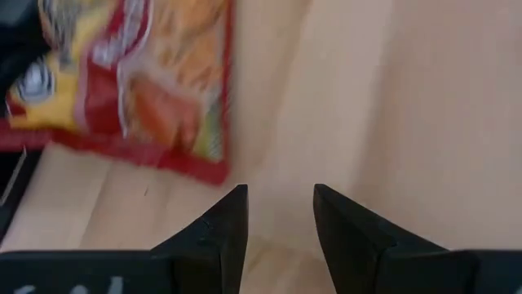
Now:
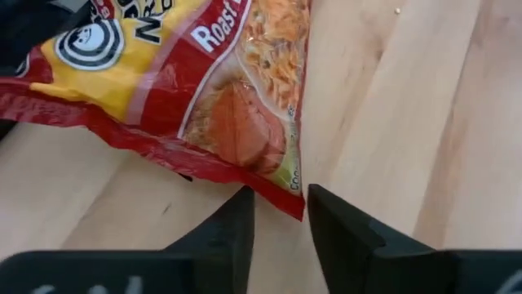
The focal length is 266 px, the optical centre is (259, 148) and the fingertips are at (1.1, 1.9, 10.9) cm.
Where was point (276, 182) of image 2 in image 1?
[202, 157]
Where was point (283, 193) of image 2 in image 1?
[208, 166]
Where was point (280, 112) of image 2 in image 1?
[196, 94]
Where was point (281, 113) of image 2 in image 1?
[198, 95]
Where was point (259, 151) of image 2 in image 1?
[177, 131]
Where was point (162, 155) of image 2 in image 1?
[118, 153]
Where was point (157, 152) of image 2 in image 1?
[113, 151]
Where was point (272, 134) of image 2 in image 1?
[184, 115]
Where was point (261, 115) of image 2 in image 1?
[170, 103]
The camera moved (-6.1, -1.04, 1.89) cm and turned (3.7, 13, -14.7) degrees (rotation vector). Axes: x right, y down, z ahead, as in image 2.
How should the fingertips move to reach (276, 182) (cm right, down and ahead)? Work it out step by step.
Same point in image 1: (202, 157)
Lens distortion: small
Without the rotation = (202, 157) rotated by (-3.7, -13, 14.7) degrees = (132, 151)
Shift in x = 132 − 276 = -144 px
Pixels from centre = 132 − 259 = -127 px
Depth = (focal length × move right − pixels from centre × move ahead) / shift = (266 × (-6.1) − (-127) × 1.89) / (-144) = (-1622.6 − (-240.03)) / (-144) = -1382.57 / (-144) = 9.6 cm
Right of the camera = (x − centre x) × depth / focal length = (276 − 259) × 9.6 / 266 = 0.6 cm
Down from the camera = (y − centre y) × depth / focal length = (182 − 148) × 9.6 / 266 = 1.2 cm
Offset = (right, down, depth) − fingertips = (0.6, 1.2, 9.6) − (1.1, 1.9, 10.9) = (-0.5, -0.7, -1.3) cm
Between the fingers? maybe
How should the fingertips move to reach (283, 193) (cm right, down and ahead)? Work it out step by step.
Same point in image 1: (208, 166)
Lens distortion: small
Without the rotation = (208, 166) rotated by (-3.7, -13, 14.7) degrees = (136, 162)
Shift in x = 136 − 283 = -147 px
Pixels from centre = 136 − 259 = -123 px
Depth = (focal length × move right − pixels from centre × move ahead) / shift = (266 × (-6.1) − (-123) × 1.89) / (-147) = (-1622.6 − (-232.47)) / (-147) = -1390.13 / (-147) = 9.5 cm
Right of the camera = (x − centre x) × depth / focal length = (283 − 259) × 9.5 / 266 = 0.9 cm
Down from the camera = (y − centre y) × depth / focal length = (193 − 148) × 9.5 / 266 = 1.6 cm
Offset = (right, down, depth) − fingertips = (0.9, 1.6, 9.5) − (1.1, 1.9, 10.9) = (-0.2, -0.3, -1.4) cm
Between the fingers? yes
